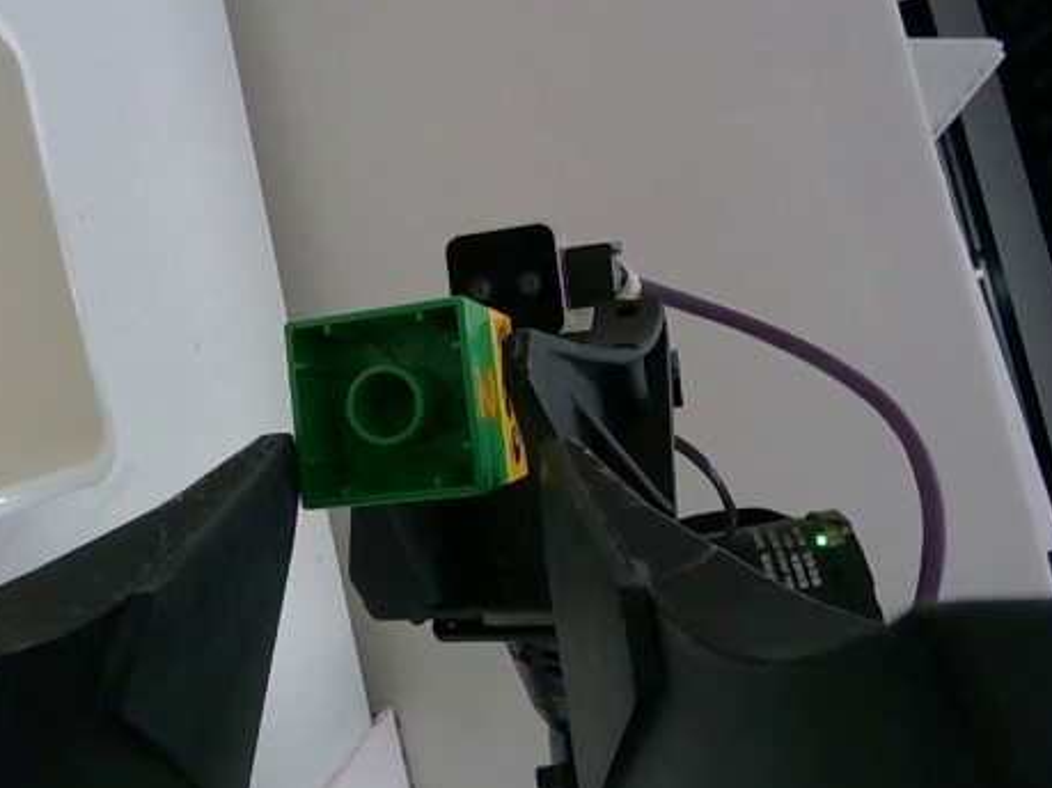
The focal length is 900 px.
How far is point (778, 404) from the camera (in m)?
0.71
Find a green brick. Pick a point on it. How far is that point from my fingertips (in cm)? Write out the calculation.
Where the fingertips would meet: at (430, 454), depth: about 14.9 cm
Green brick: at (402, 413), depth: about 15.0 cm
Forward = object depth - fingertip depth = 15.0 - 14.9 = 0.1 cm
Right of the fingertips: about -0.5 cm
Down from the fingertips: about -0.7 cm
Straight-line distance = sqrt(forward^2 + right^2 + down^2) = sqrt(0.1^2 + (-0.5)^2 + (-0.7)^2) = 0.9 cm
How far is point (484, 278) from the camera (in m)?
0.32
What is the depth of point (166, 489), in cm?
47.9
